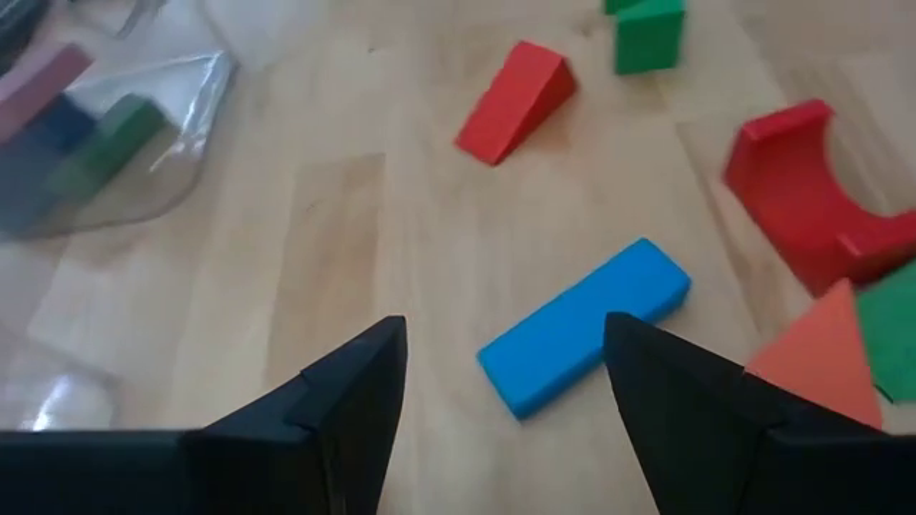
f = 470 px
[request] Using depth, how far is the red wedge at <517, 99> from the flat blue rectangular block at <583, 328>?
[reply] About 11.7cm.
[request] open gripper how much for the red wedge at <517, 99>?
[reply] About 3.1cm across.
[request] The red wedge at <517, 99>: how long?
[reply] About 6.0cm.
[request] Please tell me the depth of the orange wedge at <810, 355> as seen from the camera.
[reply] Maybe 12.4cm.
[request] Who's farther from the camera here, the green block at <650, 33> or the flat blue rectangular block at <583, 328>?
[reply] It would be the green block.
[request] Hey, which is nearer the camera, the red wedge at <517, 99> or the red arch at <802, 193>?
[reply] The red arch, it seems.
